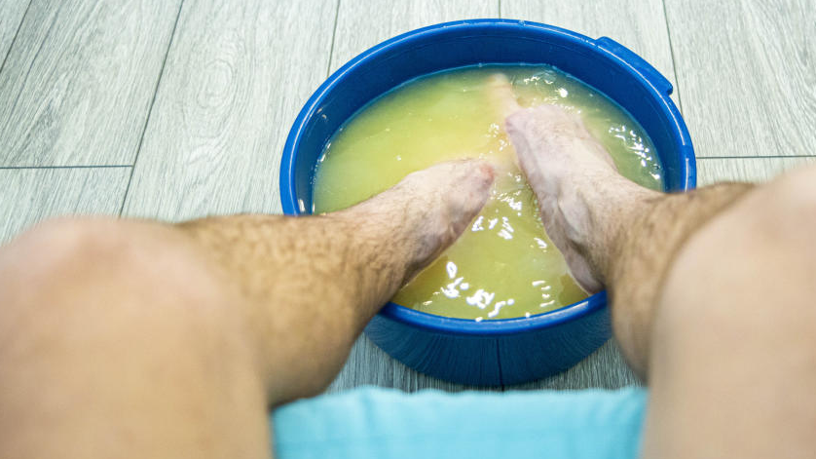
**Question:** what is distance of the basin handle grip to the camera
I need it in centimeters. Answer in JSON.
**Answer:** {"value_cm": 93.3}

